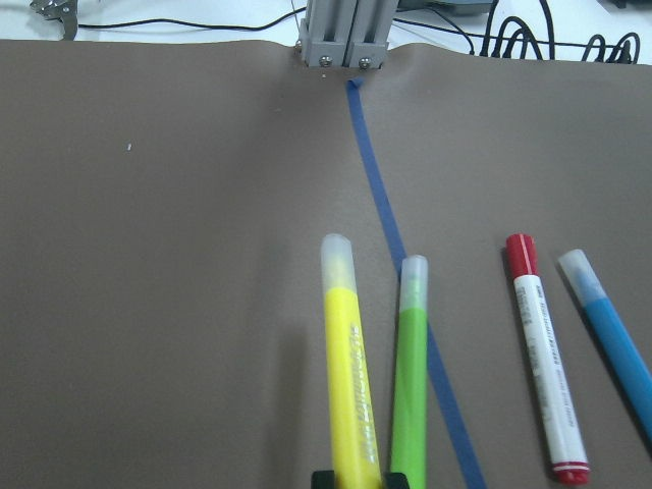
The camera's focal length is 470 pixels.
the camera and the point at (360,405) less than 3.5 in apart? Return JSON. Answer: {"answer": false}
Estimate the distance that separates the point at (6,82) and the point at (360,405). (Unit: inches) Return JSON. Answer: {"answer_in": 13.3}
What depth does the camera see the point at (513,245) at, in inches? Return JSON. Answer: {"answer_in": 12.9}
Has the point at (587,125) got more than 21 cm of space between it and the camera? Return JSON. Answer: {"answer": true}
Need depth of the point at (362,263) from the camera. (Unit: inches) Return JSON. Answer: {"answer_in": 12.2}
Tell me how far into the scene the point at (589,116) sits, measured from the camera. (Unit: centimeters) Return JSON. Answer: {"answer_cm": 44.1}
